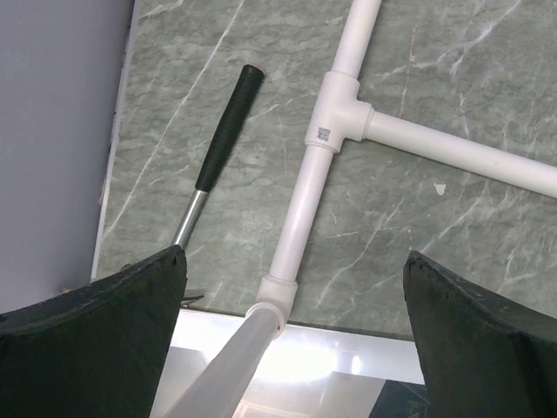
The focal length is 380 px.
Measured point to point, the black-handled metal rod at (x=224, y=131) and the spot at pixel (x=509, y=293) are 30.2 centimeters apart.
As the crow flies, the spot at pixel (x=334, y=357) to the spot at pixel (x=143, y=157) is 27.2 centimeters.
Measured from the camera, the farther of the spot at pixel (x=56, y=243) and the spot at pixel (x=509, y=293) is the spot at pixel (x=56, y=243).
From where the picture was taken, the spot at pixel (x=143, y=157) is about 39.1 centimeters away.
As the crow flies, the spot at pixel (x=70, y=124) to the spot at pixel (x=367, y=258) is 31.0 centimeters.
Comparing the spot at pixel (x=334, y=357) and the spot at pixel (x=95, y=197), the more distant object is the spot at pixel (x=95, y=197).
